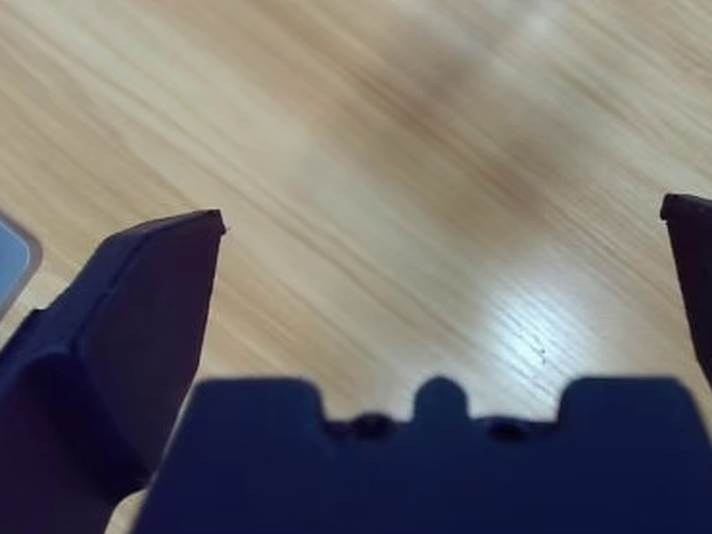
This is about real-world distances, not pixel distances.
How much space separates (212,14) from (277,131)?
0.234 feet

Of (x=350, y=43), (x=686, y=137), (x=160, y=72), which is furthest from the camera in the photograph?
(x=160, y=72)

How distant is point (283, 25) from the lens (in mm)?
302

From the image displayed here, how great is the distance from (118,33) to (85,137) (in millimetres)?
58

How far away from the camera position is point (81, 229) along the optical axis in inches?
13.01

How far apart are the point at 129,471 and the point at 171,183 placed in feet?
0.801

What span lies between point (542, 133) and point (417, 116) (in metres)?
0.065

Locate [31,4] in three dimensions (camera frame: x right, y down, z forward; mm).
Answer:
(-175, -143, 330)

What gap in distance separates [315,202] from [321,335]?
7.0 cm

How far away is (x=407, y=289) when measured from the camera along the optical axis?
0.297 metres

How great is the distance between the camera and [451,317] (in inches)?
11.53

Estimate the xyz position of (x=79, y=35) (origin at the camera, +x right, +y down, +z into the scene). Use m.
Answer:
(-0.147, -0.125, 0.325)

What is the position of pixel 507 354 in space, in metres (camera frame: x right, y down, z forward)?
(0.078, 0.045, 0.288)

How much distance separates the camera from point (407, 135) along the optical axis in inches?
11.51

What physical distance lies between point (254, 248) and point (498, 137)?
14.0cm

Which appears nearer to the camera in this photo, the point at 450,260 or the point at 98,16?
the point at 450,260

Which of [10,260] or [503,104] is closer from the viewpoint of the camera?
[503,104]

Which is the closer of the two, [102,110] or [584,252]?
[584,252]

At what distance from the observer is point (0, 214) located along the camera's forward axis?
33.9cm

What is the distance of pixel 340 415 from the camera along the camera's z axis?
308 mm

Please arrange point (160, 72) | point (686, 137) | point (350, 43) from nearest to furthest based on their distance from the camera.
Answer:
point (686, 137), point (350, 43), point (160, 72)

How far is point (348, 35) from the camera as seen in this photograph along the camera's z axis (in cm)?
29.6

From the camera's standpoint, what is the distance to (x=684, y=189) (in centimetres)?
26.6
